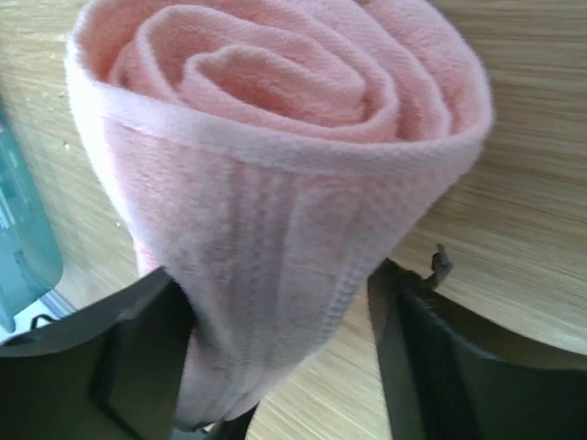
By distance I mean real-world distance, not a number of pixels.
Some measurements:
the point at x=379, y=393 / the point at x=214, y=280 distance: 0.136 meters.
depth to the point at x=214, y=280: 0.101 meters.
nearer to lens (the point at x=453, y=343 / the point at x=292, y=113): The point at x=453, y=343.
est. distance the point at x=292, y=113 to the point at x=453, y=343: 0.062 meters.
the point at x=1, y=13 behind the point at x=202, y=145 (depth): 0.249 meters.
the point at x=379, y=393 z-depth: 0.205 meters.
